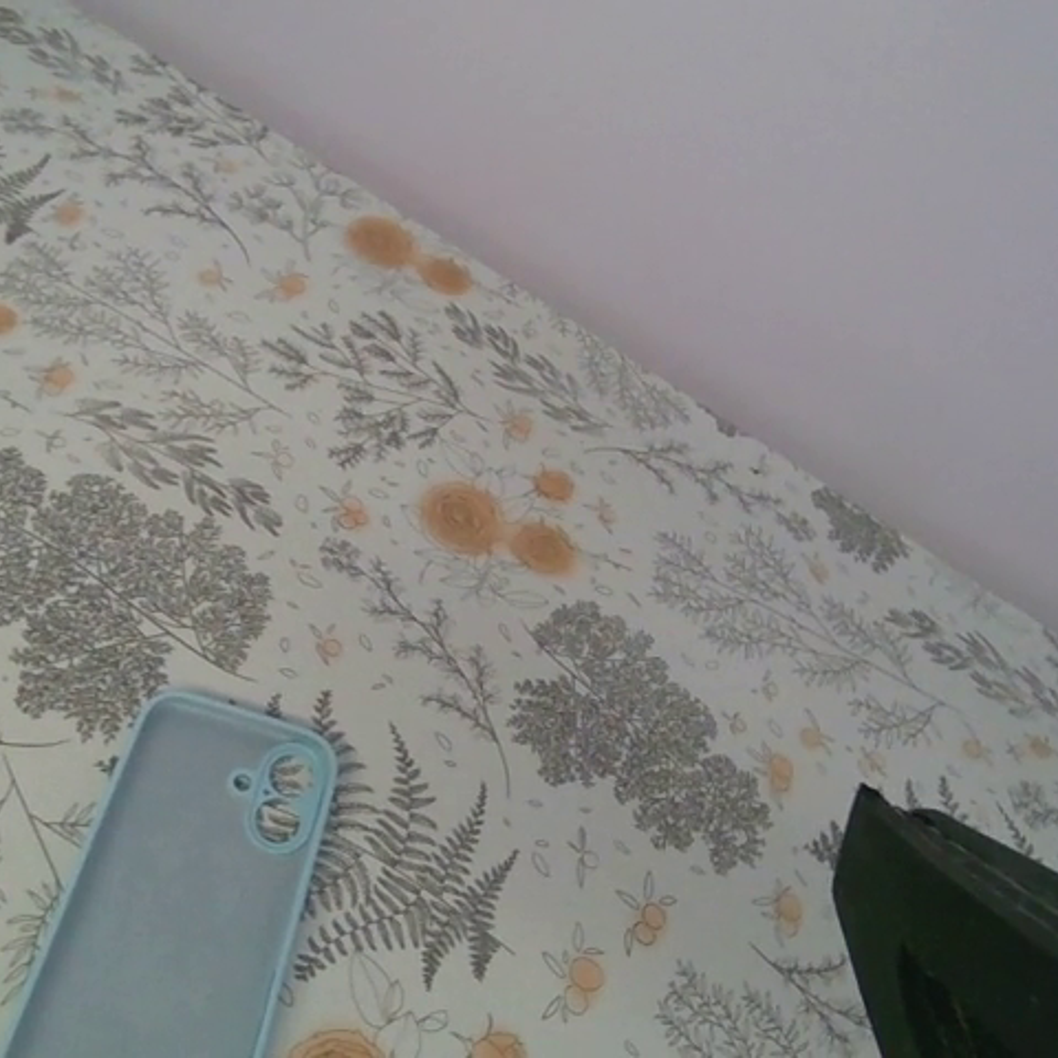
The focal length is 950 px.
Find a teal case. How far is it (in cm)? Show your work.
Location: (157, 975)
Edges: (78, 867), (294, 936)
Size in the image = √((294 - 78)² + (936 - 867)²) = 227 px
Physical size ≈ 7.7 cm
Distance from the camera = focal length × physical size / size in the image = 950 × 7.7 / 227 = 32.2 cm
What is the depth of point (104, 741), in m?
0.34
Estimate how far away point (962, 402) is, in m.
0.45
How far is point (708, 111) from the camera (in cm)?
42.2
